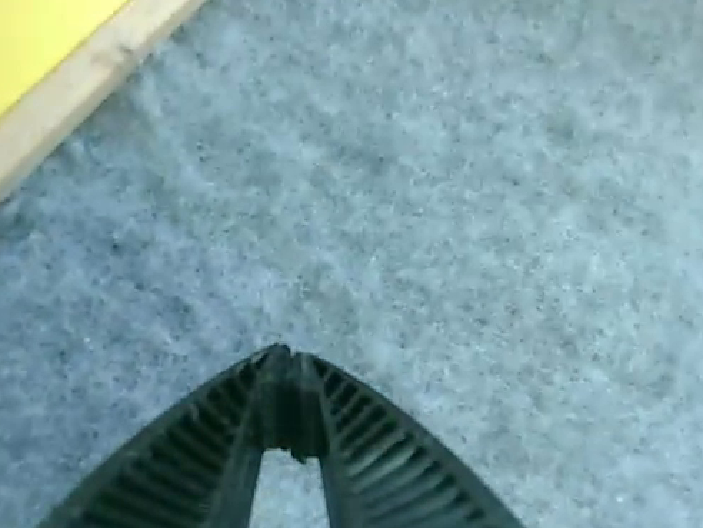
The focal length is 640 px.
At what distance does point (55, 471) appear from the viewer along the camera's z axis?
5.11 inches

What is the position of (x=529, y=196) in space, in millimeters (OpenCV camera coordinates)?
(49, -18, 178)

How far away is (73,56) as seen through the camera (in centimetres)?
14.6

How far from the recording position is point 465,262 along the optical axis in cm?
16.8

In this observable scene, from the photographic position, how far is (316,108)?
0.17 meters

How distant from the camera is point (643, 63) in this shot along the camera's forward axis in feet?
0.66

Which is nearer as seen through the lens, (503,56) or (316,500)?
(316,500)

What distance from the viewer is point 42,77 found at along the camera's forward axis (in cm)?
14.1

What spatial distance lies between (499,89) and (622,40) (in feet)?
0.16

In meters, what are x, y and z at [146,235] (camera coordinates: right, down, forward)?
(-0.047, -0.007, 0.146)

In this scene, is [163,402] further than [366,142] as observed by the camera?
No

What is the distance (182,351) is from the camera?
142 mm

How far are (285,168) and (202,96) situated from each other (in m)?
0.03

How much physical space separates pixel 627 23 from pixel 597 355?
0.350 feet

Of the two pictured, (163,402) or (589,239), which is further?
(589,239)

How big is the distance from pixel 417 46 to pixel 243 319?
9.1 cm

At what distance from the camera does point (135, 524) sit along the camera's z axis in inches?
3.21
